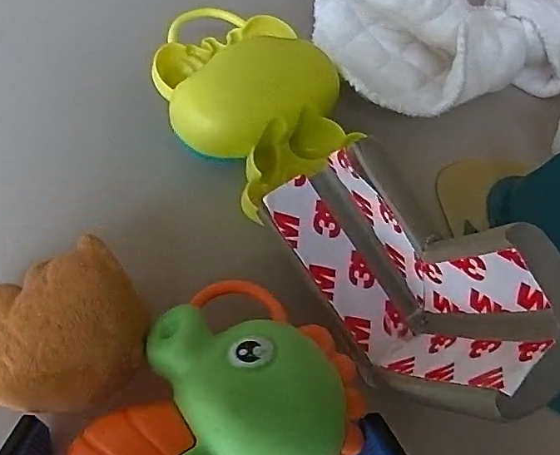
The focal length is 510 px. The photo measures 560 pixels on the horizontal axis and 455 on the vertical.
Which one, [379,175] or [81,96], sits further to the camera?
[81,96]

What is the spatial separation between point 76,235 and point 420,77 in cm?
12.7

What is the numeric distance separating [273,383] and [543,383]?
0.172 feet

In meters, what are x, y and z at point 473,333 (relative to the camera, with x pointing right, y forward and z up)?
(0.042, 0.105, -0.021)

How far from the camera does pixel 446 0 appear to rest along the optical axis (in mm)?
165

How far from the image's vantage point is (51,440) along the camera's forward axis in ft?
0.35

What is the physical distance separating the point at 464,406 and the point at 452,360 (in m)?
0.01

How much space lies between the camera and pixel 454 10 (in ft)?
0.55

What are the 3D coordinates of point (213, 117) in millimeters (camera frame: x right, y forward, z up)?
(-17, 137, 30)

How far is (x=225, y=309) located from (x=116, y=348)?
0.119 ft

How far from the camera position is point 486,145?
0.19m

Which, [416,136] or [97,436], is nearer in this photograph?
[97,436]

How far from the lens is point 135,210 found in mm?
147

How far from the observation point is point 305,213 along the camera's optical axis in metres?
0.13

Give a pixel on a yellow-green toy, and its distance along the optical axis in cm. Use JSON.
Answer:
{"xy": [250, 89], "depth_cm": 14.1}

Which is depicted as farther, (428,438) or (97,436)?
(428,438)

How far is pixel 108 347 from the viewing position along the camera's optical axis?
10.1 cm

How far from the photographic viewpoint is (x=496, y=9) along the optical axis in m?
0.18
